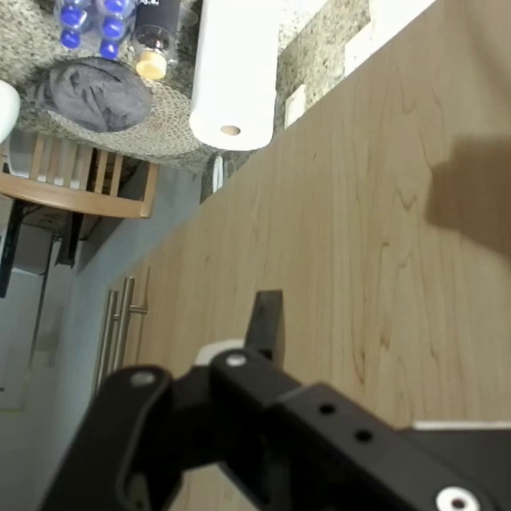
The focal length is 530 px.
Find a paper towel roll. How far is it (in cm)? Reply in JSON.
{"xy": [233, 97], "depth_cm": 96.9}
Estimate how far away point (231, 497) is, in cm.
36.5
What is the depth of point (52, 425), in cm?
390.6
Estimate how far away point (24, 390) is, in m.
3.89
